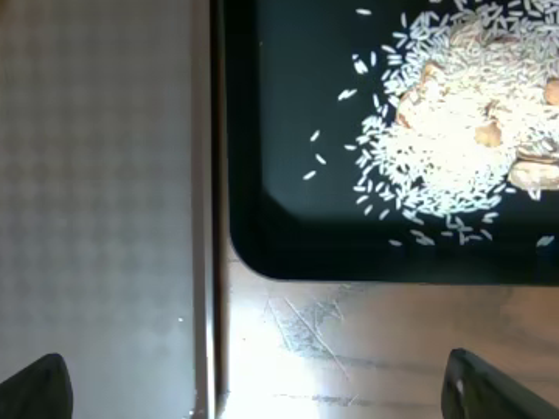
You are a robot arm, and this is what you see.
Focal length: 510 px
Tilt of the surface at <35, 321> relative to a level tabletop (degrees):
1
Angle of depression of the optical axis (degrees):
79
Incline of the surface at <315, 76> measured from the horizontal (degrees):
1
